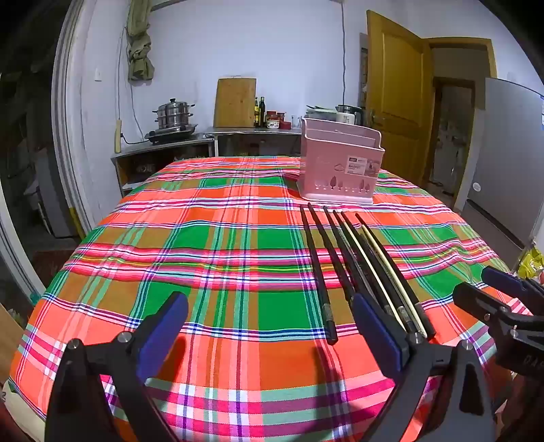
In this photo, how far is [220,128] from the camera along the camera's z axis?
148.9 cm

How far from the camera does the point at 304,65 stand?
1.339 m

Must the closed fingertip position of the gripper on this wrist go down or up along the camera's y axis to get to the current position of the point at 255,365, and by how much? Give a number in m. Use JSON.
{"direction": "down", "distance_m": 0.057}

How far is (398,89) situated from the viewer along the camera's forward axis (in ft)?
3.922

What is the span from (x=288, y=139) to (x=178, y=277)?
1660 mm

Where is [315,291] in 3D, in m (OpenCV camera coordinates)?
(0.044, 0.055, 0.191)

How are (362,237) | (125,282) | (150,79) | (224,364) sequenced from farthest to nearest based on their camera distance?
(150,79) → (362,237) → (125,282) → (224,364)

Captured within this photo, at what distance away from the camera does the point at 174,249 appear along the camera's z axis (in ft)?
0.768

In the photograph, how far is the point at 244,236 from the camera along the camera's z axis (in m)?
0.262

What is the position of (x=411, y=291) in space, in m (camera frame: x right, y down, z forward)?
(0.145, 0.059, 0.171)

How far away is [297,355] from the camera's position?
133 mm

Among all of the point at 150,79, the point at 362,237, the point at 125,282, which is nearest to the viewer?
the point at 125,282

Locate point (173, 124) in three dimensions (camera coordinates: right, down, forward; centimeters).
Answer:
(-65.5, -75.0, 119.6)

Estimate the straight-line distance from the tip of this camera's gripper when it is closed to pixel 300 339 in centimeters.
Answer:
5.5

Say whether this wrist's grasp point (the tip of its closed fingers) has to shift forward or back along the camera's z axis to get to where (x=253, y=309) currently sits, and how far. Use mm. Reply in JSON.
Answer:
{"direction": "forward", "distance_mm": 40}

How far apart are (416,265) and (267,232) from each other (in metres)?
0.204

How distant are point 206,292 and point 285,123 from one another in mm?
1645

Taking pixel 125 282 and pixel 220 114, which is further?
pixel 220 114

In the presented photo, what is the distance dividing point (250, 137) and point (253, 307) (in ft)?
5.280

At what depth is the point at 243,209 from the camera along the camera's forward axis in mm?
316

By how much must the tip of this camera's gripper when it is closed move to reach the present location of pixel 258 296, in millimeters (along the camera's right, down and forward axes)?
(-9, 22, 54)

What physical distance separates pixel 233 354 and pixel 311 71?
1.976 meters

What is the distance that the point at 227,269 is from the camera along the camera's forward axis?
21.3 cm

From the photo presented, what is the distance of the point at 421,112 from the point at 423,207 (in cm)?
181.7

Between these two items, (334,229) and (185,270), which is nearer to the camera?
(185,270)

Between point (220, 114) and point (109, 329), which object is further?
point (220, 114)

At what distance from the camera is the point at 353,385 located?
10.7 cm
